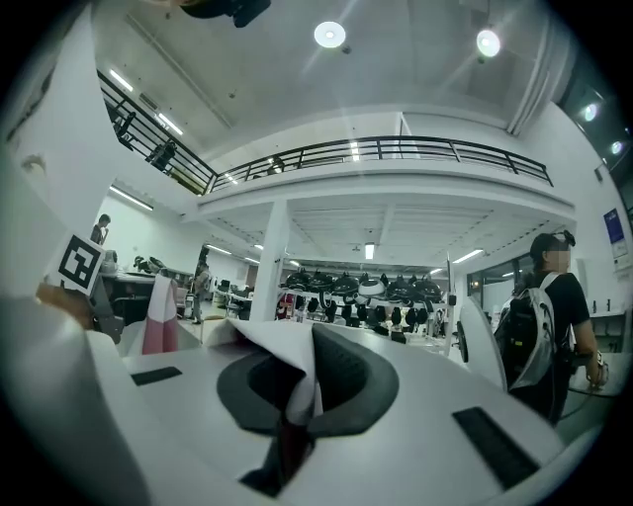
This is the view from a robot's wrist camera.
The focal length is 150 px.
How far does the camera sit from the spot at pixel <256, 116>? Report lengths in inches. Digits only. 134.1
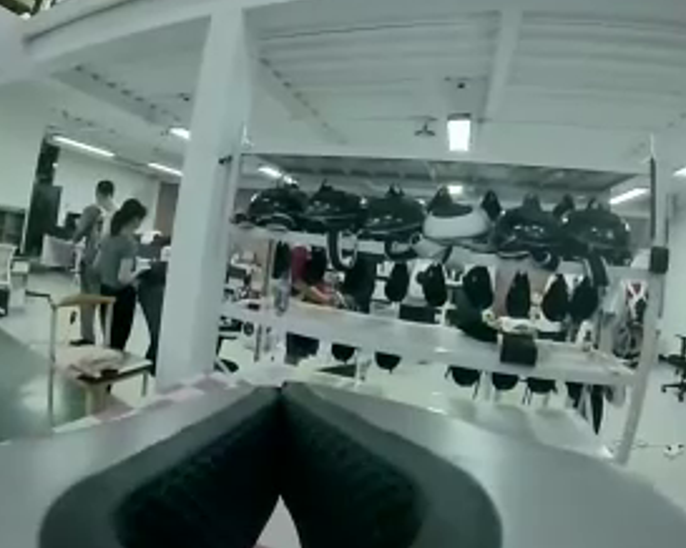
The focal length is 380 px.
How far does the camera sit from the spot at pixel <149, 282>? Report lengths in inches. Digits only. 95.9
